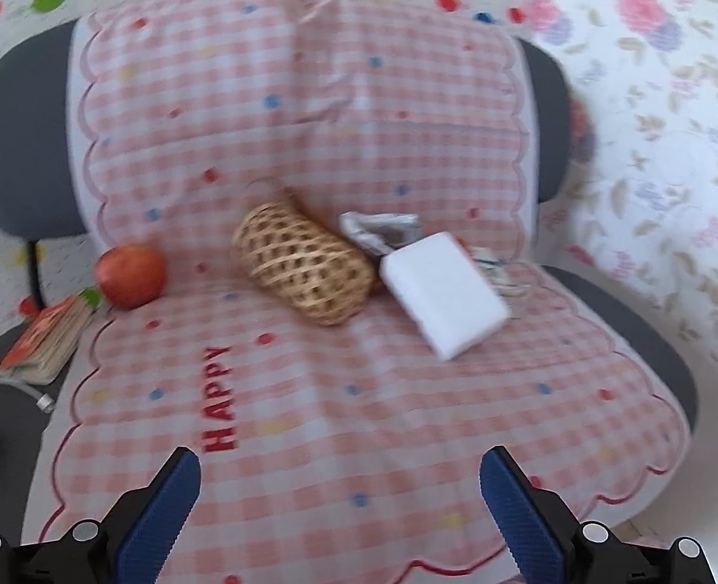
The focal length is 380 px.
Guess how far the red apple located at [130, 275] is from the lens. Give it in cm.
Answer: The depth is 34.3 cm.
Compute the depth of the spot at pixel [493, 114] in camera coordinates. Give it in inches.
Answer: 17.7 in from the camera.
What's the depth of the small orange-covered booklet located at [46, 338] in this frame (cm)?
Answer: The small orange-covered booklet located at [46, 338] sits about 25.8 cm away.
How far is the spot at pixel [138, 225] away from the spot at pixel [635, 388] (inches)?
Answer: Roughly 22.0 in in a straight line.
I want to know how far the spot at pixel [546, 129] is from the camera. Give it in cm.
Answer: About 47.8 cm from the camera.
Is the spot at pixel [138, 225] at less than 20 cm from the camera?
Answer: no
